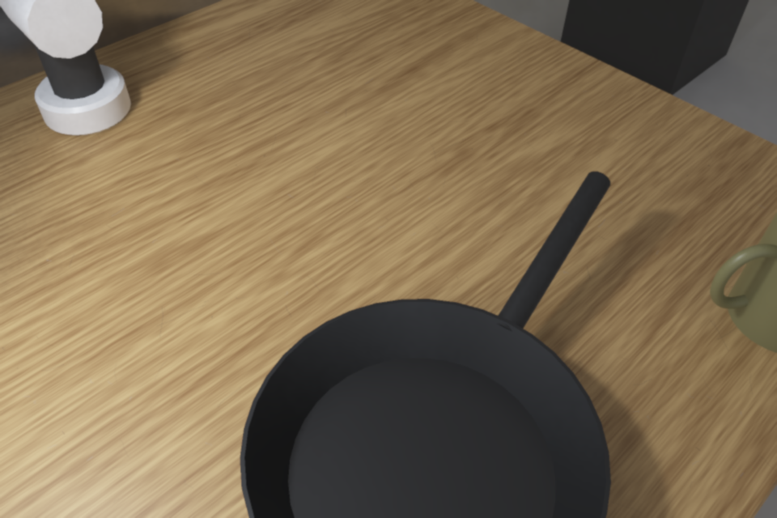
Q: How far back from the lens is pixel (289, 427) in cm? Roughly is fine. Reply in plain English.
A: Somewhere near 49 centimetres.
Q: How far back from the lens is the mug at (752, 290) in cm? Roughly is fine. Reply in plain English.
A: Somewhere near 55 centimetres.
Q: How far back from the lens is pixel (406, 441) in cm? Roughly is fine. Reply in plain English.
A: Somewhere near 50 centimetres.
Q: How far back from the lens is pixel (524, 423) in cm? Roughly is fine. Reply in plain English.
A: Somewhere near 51 centimetres.
